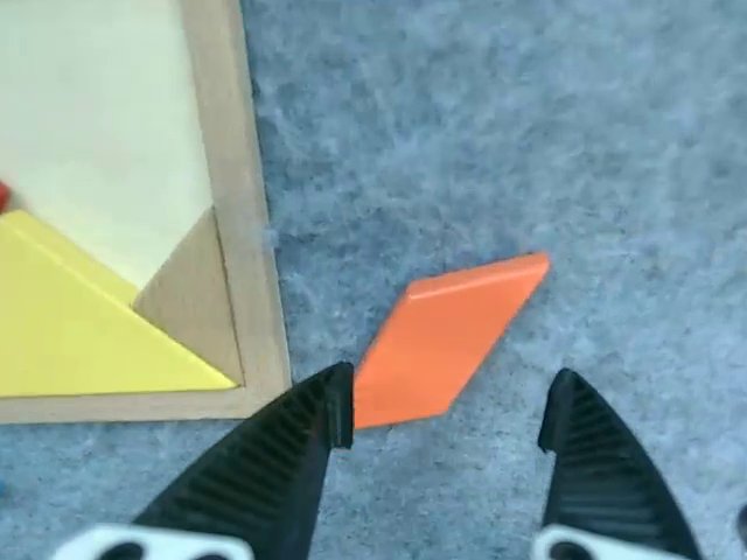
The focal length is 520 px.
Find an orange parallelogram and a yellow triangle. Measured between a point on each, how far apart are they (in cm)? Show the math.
Orange parallelogram: pixel (449, 317), depth: about 12.7 cm
Yellow triangle: pixel (74, 338), depth: about 13.1 cm
Offset in the image plane: about 9.3 cm
Depth offset = 13.1 - 12.7 = 0.4 cm
Total distance = sqrt(offset in the image plane^2 + depth offset^2) = sqrt(9.3^2 + 0.4^2) = 9.3 cm
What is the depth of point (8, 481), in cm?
16.2
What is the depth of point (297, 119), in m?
0.118
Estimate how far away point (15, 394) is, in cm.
13.8
